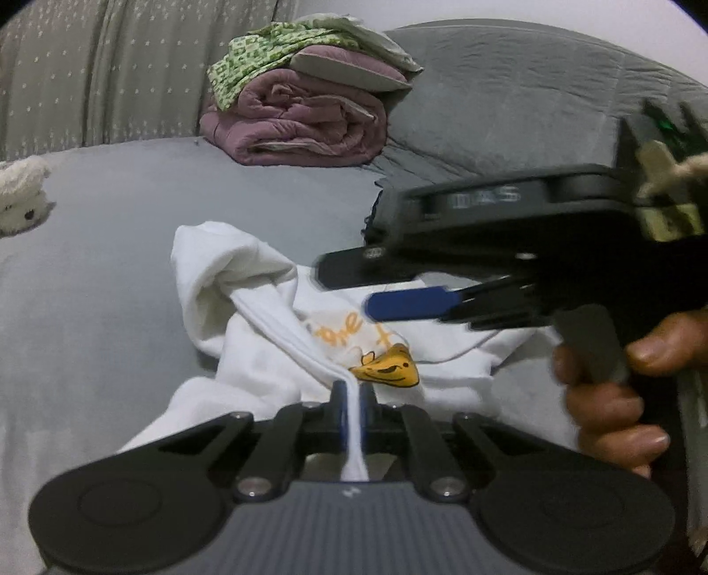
So how far is point 359,494 from the rolled mauve quilt at 305,128? I need it in millimeters. No need to be exact. My estimate is 940 millimetres.
Depth-wise, which is further back, point 586,312 or the grey bed at 110,265? Probably the grey bed at 110,265.
Who's closer to the camera, the crumpled white T-shirt at 247,265 or the grey headboard at 508,102? The crumpled white T-shirt, I think.
Give the depth of point 520,261 relative to the camera. I need it in millimeters. No need to be exact. It's 103 millimetres away.
Does the camera see point 359,494 at a greater distance than the rolled mauve quilt at 305,128? nope
